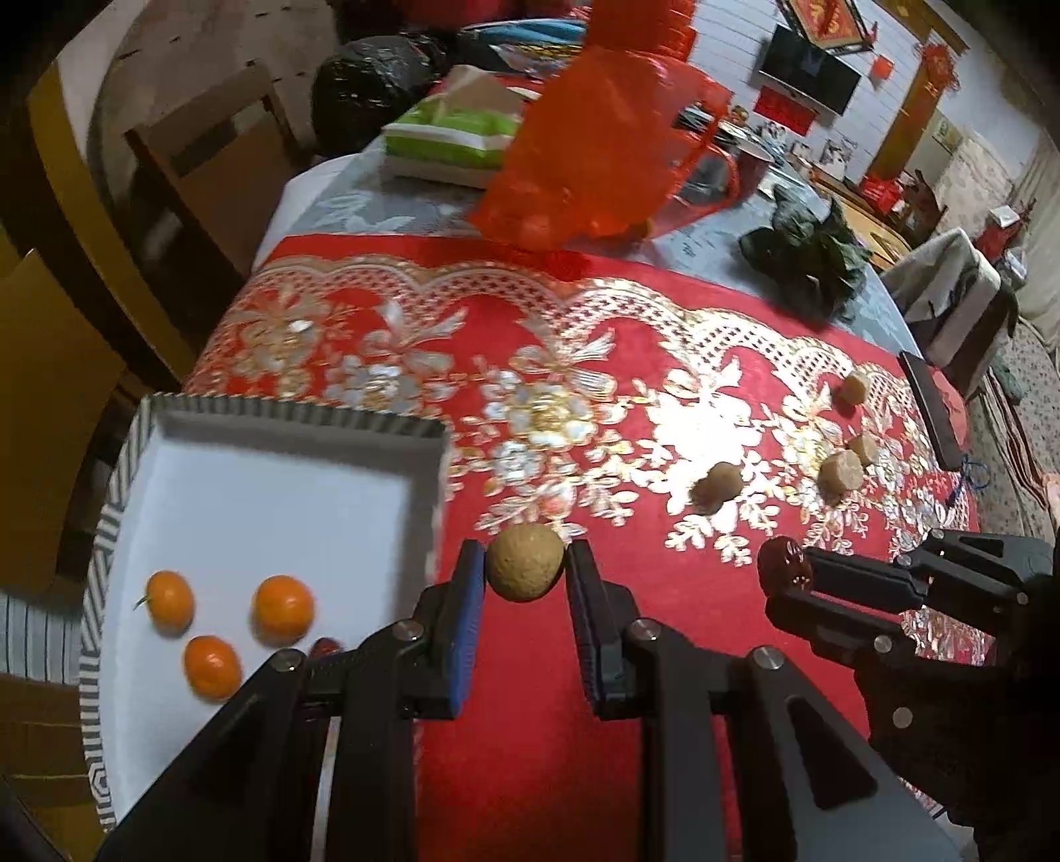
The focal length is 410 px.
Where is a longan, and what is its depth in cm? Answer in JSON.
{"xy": [527, 562], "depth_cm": 10.9}
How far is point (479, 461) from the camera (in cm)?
22.8
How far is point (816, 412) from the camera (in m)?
0.276
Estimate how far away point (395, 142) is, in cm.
32.6
